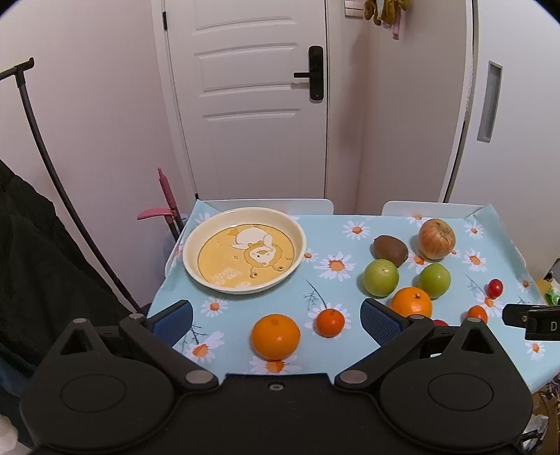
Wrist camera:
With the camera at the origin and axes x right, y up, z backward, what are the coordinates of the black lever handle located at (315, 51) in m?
(0.174, 0.870, -0.941)
